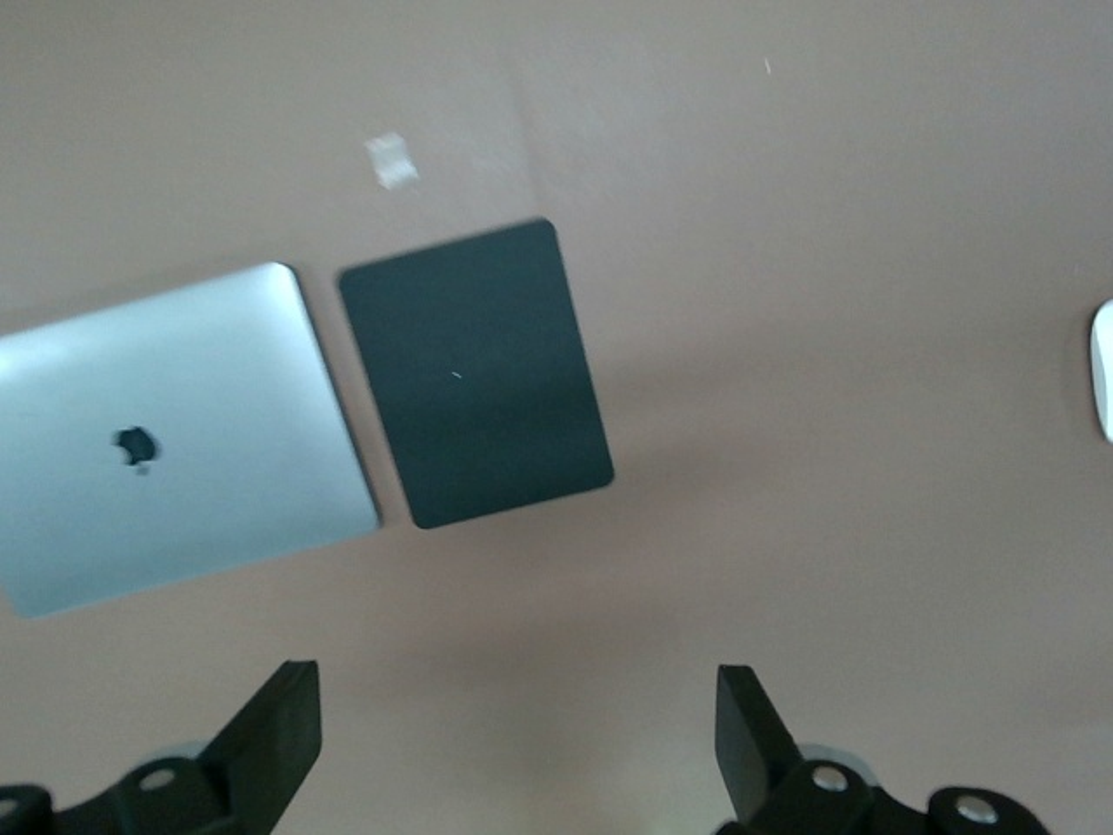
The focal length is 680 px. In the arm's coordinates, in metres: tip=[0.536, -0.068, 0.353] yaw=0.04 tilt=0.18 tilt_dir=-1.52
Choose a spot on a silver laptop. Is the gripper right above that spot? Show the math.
Silver laptop: pixel (176, 442)
Spot straight below the gripper: (546, 384)
Error right in the image ≈ -0.279 m
Error up in the image ≈ -0.034 m
Image right, in the arm's axes = (cos(yaw), sin(yaw)) = (cos(0.04), sin(0.04)) = (0.999, 0.040)
Image up, in the arm's axes = (-sin(yaw), cos(yaw)) = (-0.040, 0.999)
Move = error right · image right + error up · image up = -0.279 · (0.999, 0.040) + (-0.034) · (-0.040, 0.999) = (-0.277, -0.045) m
Goal = tip + move = (0.536, -0.068) + (-0.277, -0.045) = (0.259, -0.113) m
Distance to move = √((-0.277)² + (-0.045)²) = 0.281 m
Lined up (within 0.02 m)? 0.281 ≥ 0.02, so no
